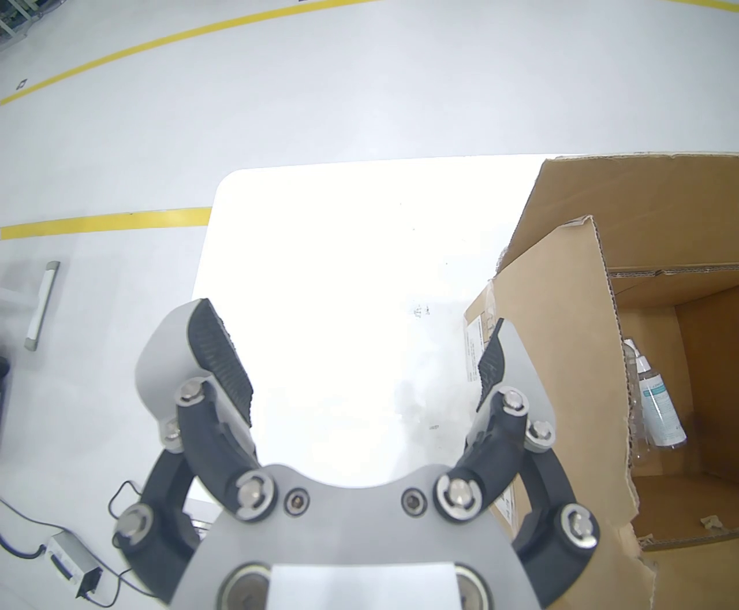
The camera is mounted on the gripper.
Question: how far past the spot at pixel (328, 368) is the spot at pixel (343, 27), depth-wise
Answer: Approximately 1045 mm.

Question: distance camera the spot at pixel (593, 415)
Answer: Approximately 132 mm.

Question: please estimate depth for the spot at pixel (394, 434)
Answer: Approximately 391 mm.

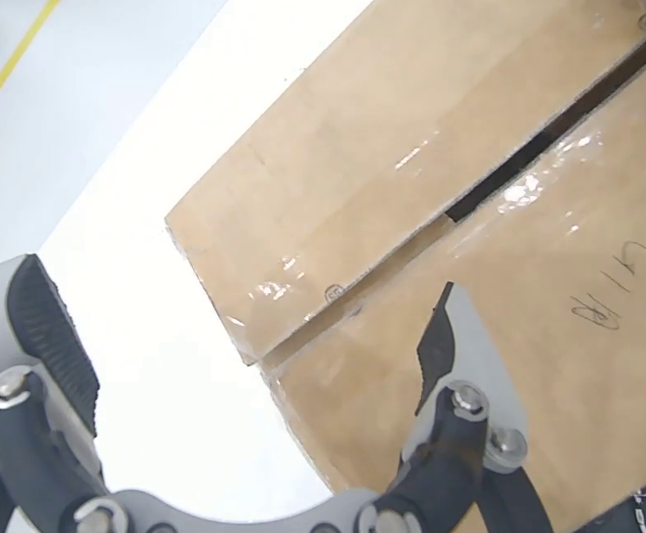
Question: distance camera the spot at pixel (55, 505)
Answer: Approximately 57 mm.

Question: please estimate depth for the spot at pixel (544, 49)
Answer: Approximately 185 mm.

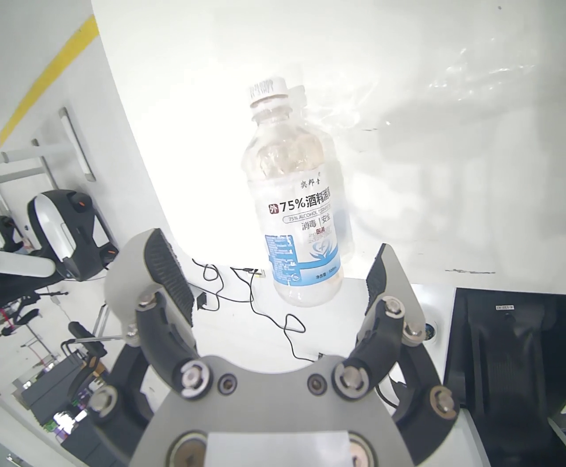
Question: distance camera the spot at pixel (94, 279)
Answer: Approximately 2055 mm.

Question: please estimate depth for the spot at pixel (333, 234)
Answer: Approximately 174 mm.

